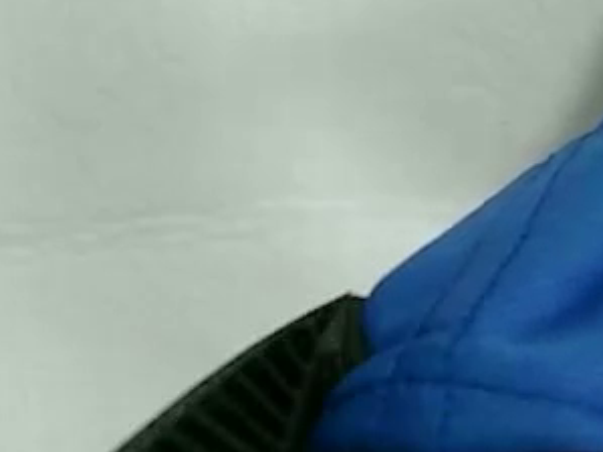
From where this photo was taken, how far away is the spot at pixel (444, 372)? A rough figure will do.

Depth: 4 inches.

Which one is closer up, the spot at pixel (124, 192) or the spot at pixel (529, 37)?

The nearer one is the spot at pixel (529, 37).

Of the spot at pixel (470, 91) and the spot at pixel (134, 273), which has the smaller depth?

The nearer one is the spot at pixel (470, 91).

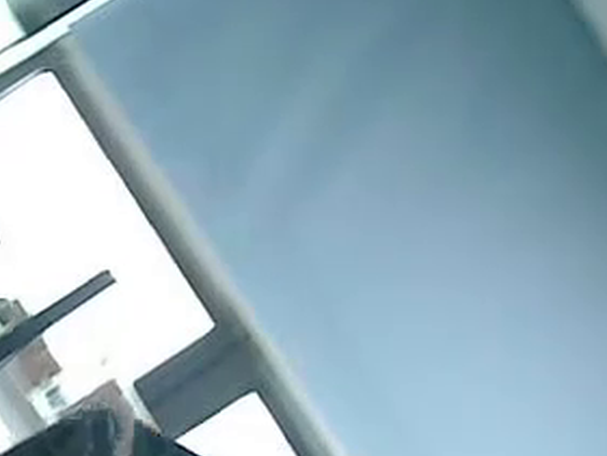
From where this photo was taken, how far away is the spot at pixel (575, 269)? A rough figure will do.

Depth: 104 inches.

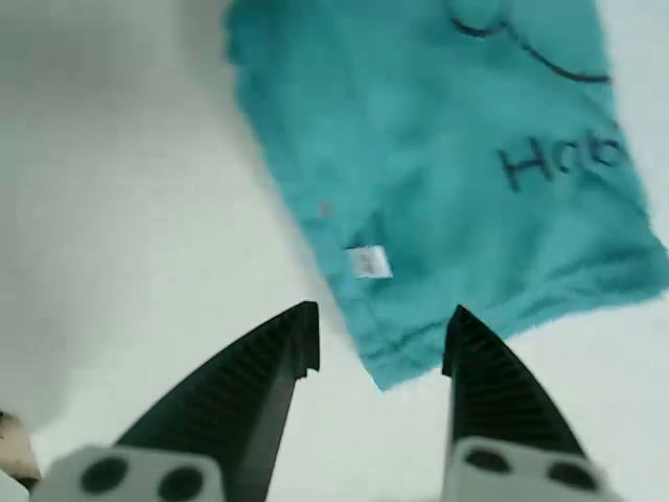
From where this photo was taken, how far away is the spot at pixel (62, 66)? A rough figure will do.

Depth: 7 inches.

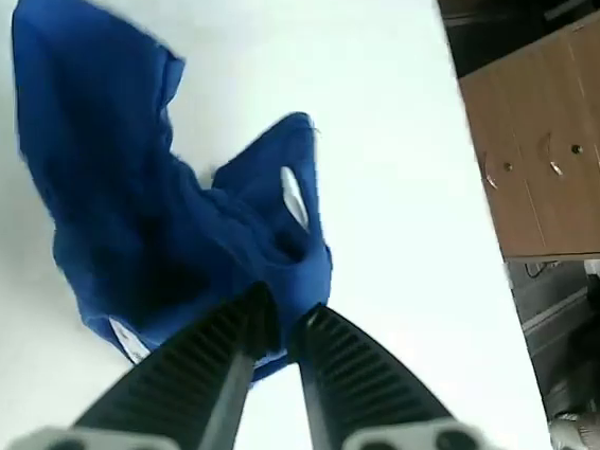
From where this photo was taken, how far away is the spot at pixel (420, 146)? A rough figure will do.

Depth: 16 inches.

